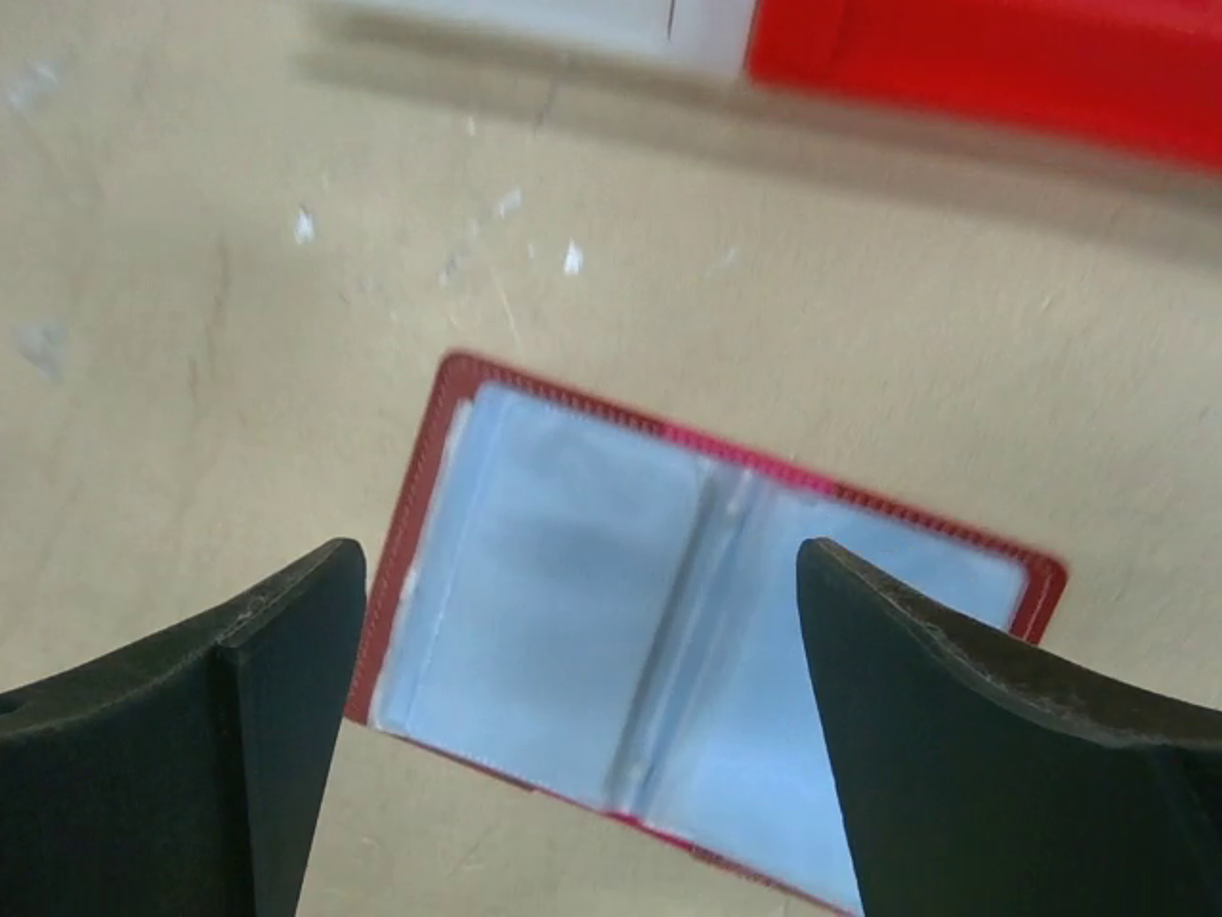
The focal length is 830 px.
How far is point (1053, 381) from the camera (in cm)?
19.4
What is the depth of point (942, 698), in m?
0.089
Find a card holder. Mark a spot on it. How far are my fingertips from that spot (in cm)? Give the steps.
Where the fingertips would meet: at (579, 557), depth ≈ 15.0 cm
Card holder: at (587, 663), depth ≈ 21.2 cm
Ahead = object depth - fingertip depth = 21.2 - 15.0 = 6.2 cm
Right of the fingertips ≈ 0.1 cm
Down from the fingertips ≈ 3.4 cm
Straight-line distance = sqrt(ahead^2 + right^2 + down^2) = sqrt(6.2^2 + 0.1^2 + 3.4^2) = 7.1 cm
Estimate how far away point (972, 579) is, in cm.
20.1
